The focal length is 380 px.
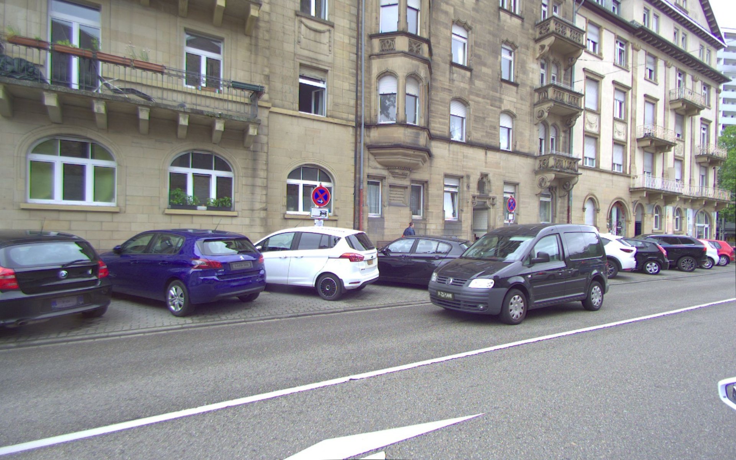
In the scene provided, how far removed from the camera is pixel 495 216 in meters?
20.0

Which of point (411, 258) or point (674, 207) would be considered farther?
point (674, 207)

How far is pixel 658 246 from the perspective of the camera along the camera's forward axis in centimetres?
1638

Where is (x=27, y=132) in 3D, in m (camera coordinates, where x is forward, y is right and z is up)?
(9.96, -9.05, 2.55)

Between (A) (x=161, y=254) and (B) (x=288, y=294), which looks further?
(B) (x=288, y=294)

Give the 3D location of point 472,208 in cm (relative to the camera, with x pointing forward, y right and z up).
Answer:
(2090, 564, 129)

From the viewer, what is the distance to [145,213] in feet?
37.3

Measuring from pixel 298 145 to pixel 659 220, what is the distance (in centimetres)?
2996

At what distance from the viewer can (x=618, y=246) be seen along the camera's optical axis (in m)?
14.3

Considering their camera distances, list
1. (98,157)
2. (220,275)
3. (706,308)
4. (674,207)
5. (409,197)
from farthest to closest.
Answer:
(674,207) → (409,197) → (98,157) → (706,308) → (220,275)

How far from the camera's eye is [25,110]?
32.5 ft

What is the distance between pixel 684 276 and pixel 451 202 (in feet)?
32.4

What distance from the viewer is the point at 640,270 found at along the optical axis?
1639cm

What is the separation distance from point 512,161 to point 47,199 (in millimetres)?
19705

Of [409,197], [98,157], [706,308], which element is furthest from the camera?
[409,197]

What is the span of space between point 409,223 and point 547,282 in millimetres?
9094

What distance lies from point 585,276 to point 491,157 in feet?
42.0

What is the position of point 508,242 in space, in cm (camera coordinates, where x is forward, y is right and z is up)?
(897, 326, -23)

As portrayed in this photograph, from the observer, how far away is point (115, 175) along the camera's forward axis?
433 inches

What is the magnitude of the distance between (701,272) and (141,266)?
2106cm

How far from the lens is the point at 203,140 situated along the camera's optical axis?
39.9ft

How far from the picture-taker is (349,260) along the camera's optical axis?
8.30m

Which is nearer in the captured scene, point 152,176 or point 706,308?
point 706,308
